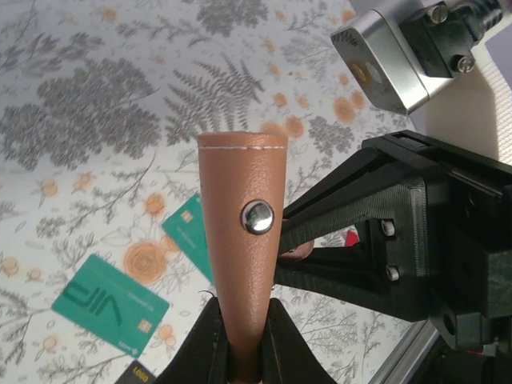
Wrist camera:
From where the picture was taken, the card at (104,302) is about 0.296 metres away.
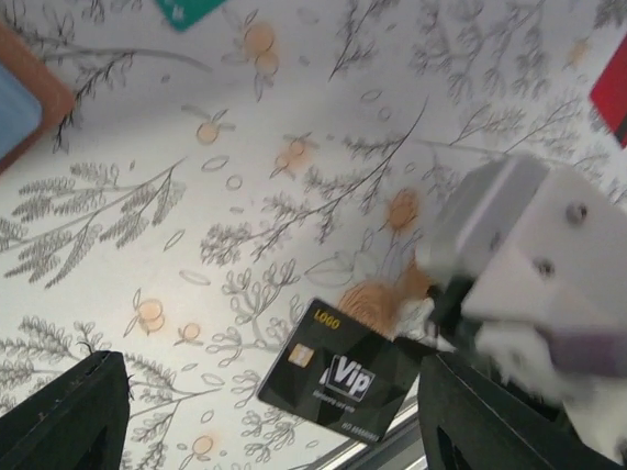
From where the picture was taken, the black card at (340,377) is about 0.235 metres away.
